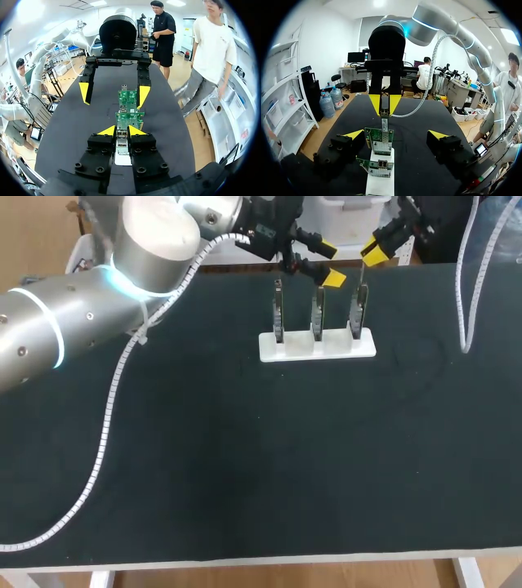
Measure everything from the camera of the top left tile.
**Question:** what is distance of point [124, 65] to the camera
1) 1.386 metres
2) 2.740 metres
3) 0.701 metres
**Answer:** 3)

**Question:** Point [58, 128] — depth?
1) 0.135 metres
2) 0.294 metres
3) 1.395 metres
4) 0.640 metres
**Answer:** 2)

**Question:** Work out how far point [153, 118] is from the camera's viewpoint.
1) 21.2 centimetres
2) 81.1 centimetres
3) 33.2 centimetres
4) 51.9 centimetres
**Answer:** 3)

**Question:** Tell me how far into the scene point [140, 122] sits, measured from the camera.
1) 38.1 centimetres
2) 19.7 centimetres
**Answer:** 2)

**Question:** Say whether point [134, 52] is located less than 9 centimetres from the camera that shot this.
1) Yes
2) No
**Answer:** 2)

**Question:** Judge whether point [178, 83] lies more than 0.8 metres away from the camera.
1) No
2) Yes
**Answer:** 2)

